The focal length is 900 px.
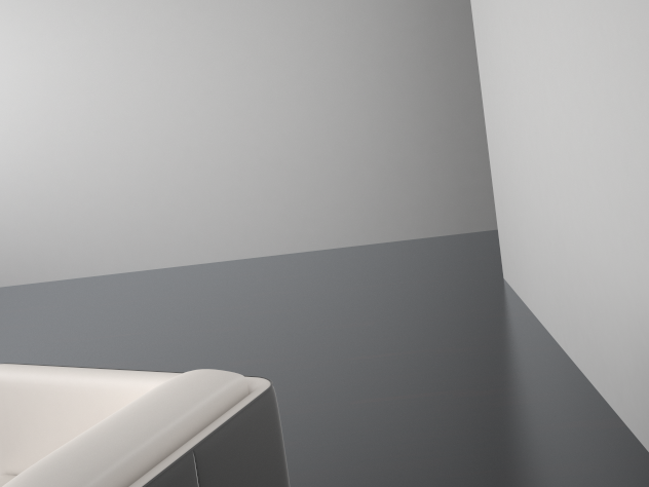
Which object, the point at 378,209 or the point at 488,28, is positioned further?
the point at 378,209

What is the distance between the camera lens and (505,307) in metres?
4.78

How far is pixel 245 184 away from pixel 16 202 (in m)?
1.75

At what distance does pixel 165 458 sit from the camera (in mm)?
1733

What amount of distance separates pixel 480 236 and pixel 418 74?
1.24 meters

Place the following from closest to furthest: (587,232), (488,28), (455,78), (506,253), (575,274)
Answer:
(587,232) → (575,274) → (488,28) → (506,253) → (455,78)

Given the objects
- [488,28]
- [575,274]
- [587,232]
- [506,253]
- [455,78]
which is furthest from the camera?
[455,78]

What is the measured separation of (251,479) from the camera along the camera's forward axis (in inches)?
76.6

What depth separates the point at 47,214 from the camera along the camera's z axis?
6.72 meters

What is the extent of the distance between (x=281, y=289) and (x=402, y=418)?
7.53 feet

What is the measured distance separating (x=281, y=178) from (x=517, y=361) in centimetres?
305

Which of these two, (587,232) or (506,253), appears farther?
(506,253)

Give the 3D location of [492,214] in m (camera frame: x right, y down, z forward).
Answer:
(1.22, -0.22, 6.71)

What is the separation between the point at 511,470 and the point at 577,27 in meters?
1.46

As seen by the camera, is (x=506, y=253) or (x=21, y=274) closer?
(x=506, y=253)

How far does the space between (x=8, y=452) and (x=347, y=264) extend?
3890 millimetres

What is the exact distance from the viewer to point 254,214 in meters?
6.72

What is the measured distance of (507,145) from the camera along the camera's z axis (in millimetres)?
4612

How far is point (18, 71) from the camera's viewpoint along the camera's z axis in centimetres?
651

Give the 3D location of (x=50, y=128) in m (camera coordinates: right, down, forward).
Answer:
(-2.05, -0.85, 6.60)

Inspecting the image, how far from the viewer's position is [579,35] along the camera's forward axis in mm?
3038

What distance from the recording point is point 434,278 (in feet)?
18.1

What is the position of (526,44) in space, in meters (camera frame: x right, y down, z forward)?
(0.86, -0.85, 3.85)
